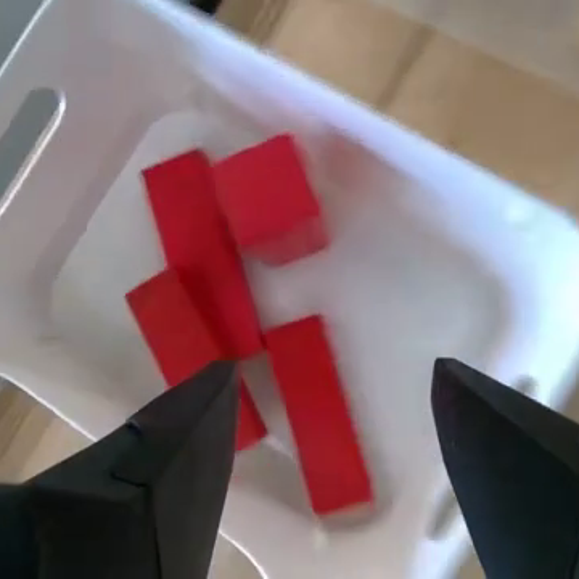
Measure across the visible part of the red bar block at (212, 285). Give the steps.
True size ≈ 8.9 cm
Opposite edges: (171, 159), (236, 358)
Size in the image = √((236 − 171)² + (358 − 159)²) = 209 px
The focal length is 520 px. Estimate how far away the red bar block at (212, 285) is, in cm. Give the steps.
Distance = focal length × true size ÷ size in the image = 520 × 8.9 ÷ 209 = 22.1 cm
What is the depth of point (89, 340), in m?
0.239
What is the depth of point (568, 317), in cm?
15.2
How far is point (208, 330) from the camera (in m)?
0.202
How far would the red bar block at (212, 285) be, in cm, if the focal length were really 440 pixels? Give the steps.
Distance = focal length × true size ÷ size in the image = 440 × 8.9 ÷ 209 = 18.7 cm
